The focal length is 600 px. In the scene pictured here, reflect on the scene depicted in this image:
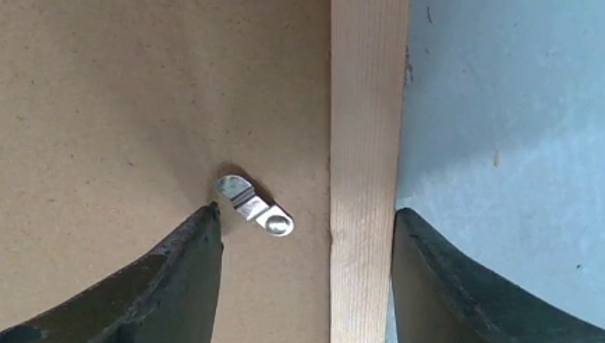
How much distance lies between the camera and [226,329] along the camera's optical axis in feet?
0.625

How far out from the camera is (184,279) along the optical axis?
10.3 cm

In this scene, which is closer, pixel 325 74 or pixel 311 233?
pixel 325 74

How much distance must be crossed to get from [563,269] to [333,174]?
0.071m

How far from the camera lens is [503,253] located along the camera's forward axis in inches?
6.50

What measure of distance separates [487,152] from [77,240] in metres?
0.116

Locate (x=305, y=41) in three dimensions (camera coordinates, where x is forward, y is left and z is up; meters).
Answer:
(0.136, -0.001, 0.030)

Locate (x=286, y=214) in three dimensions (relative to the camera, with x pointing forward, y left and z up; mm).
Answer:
(163, 4, -11)

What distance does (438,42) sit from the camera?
5.28 inches

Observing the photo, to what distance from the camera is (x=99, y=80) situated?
14.6cm

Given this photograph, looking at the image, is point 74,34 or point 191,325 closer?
point 191,325

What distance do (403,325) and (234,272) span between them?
2.56 inches

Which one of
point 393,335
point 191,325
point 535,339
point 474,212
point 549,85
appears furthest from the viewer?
point 393,335

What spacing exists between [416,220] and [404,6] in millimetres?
47

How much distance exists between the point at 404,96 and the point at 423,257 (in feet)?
0.154

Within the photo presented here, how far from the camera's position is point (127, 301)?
0.292 feet

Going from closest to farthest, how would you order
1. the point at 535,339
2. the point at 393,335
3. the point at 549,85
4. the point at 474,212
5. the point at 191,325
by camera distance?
the point at 535,339, the point at 191,325, the point at 549,85, the point at 474,212, the point at 393,335

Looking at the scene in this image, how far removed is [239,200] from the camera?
16.3cm

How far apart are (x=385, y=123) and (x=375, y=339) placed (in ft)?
0.245

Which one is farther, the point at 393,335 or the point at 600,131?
the point at 393,335

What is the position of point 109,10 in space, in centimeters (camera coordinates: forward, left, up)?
(13.6, 4.4, 3.7)

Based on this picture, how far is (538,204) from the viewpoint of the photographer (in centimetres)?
15.6

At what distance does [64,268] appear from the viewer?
181mm
